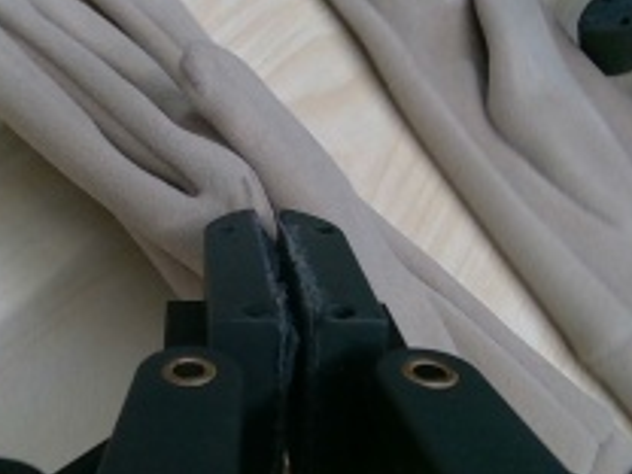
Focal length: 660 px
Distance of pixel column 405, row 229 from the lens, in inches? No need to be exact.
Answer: 7 in.
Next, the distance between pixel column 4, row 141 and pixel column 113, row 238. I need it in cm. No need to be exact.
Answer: 4 cm.
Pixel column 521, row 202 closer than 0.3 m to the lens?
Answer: Yes.
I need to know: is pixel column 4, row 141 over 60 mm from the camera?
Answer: Yes.
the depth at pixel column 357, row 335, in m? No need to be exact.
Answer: 0.08 m.
